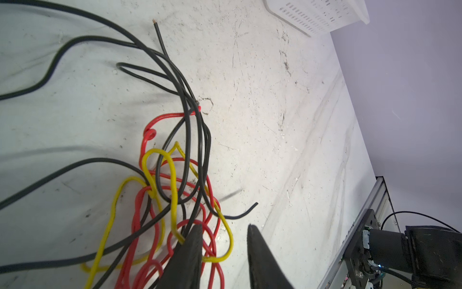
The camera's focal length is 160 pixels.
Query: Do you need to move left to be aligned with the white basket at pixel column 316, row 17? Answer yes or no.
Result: No
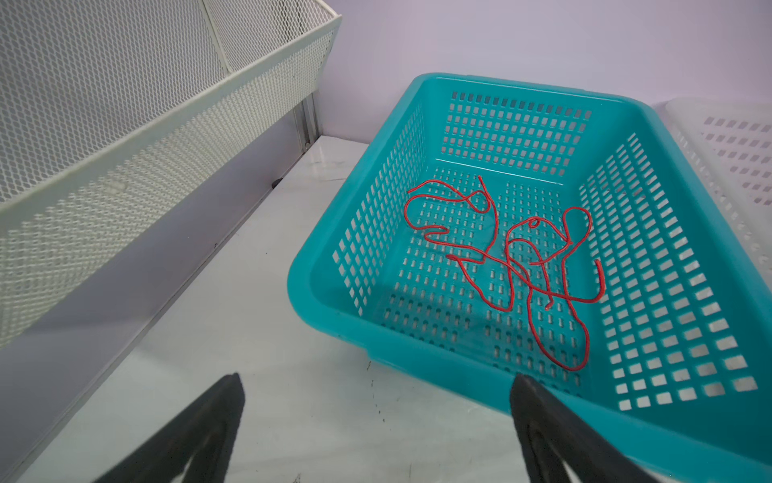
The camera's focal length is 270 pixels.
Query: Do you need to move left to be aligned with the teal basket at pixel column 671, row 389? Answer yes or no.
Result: No
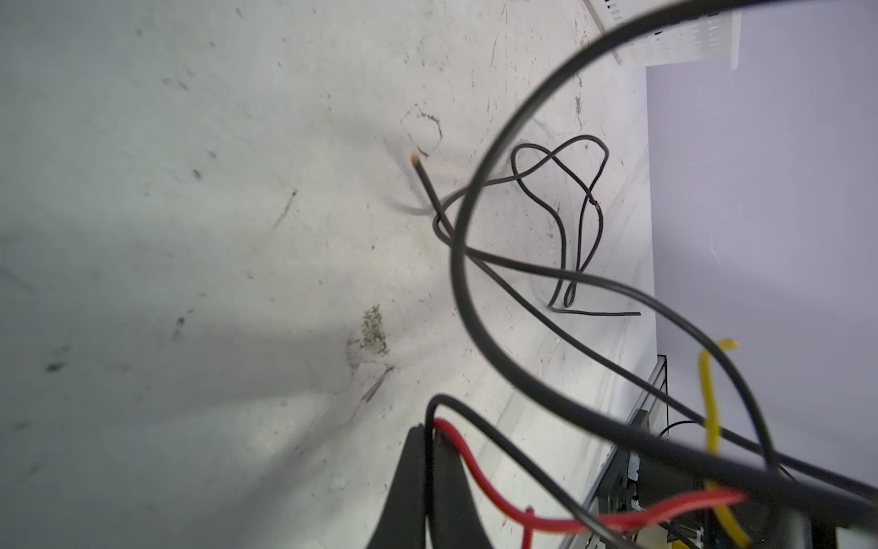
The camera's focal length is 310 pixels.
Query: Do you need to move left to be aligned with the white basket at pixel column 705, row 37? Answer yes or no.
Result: No
